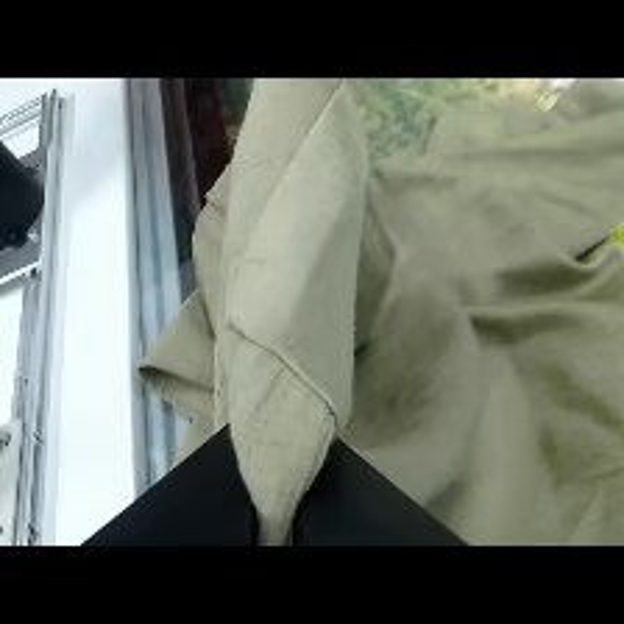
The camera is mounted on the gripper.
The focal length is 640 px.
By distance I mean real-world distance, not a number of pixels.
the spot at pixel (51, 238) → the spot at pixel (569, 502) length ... 512 mm
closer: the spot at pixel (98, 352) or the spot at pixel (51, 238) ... the spot at pixel (98, 352)
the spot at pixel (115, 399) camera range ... 489 mm
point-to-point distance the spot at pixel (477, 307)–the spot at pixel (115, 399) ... 272 mm
